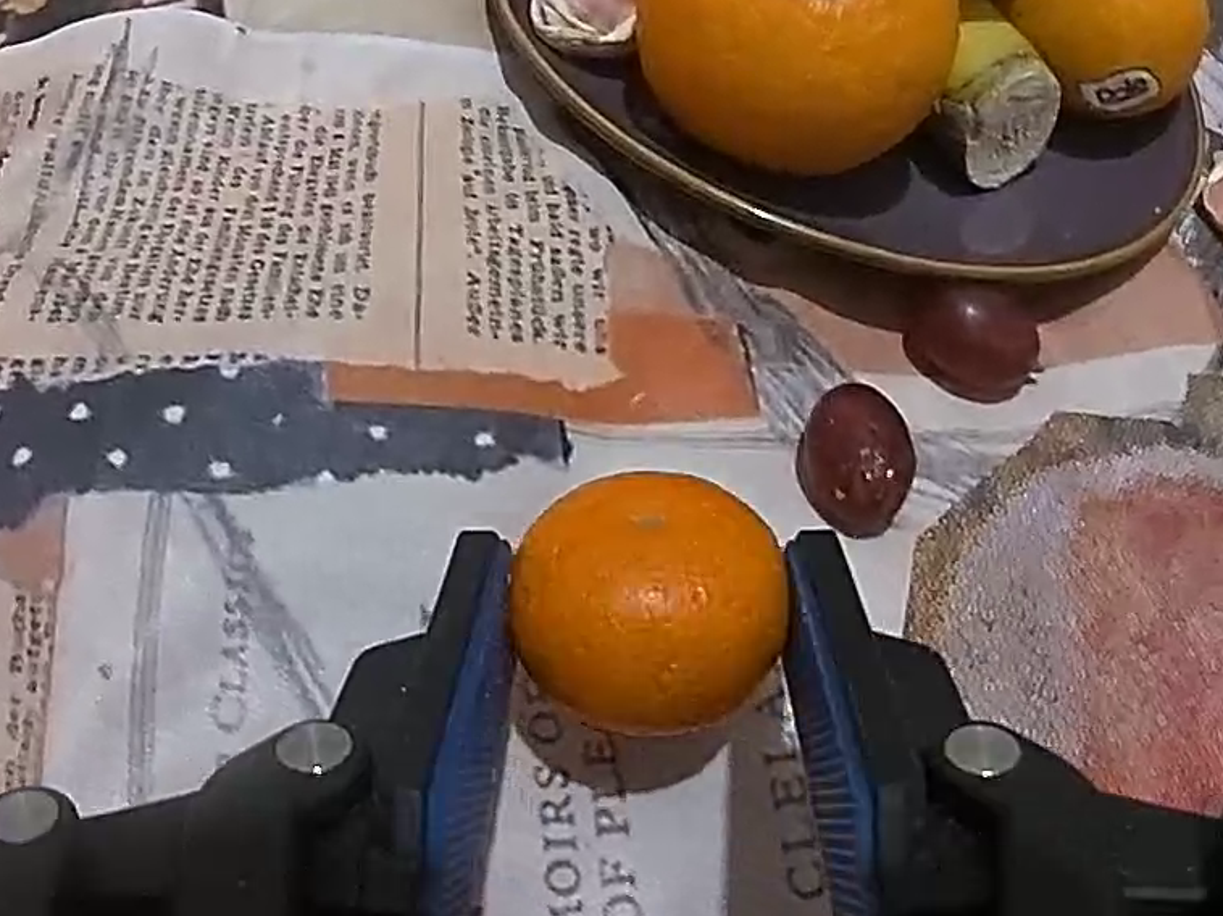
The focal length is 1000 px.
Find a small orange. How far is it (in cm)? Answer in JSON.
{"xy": [647, 592], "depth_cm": 9.9}
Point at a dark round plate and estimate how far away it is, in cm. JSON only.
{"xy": [1104, 199], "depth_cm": 22.2}
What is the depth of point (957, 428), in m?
0.183
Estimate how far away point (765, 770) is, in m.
0.132
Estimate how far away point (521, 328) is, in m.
0.174
